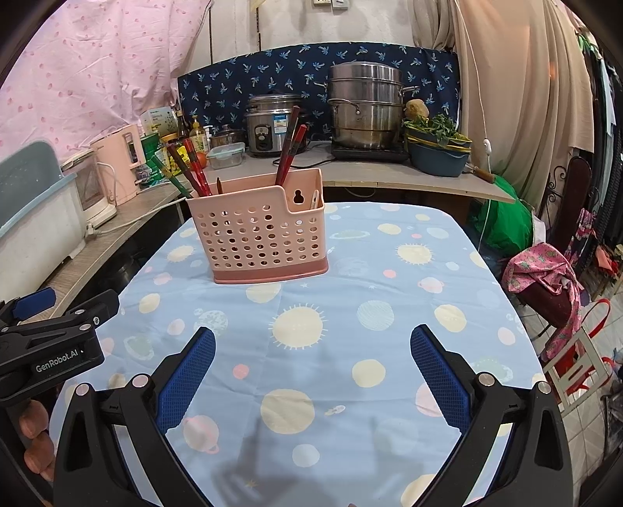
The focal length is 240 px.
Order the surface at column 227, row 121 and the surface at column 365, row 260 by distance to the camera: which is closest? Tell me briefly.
Closer: the surface at column 365, row 260
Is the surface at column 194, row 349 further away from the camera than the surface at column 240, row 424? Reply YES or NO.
NO.
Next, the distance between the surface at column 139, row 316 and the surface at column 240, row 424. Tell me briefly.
Just about 248 millimetres.
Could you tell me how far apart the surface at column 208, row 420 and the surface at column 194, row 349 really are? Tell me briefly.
Roughly 175 millimetres in a straight line.
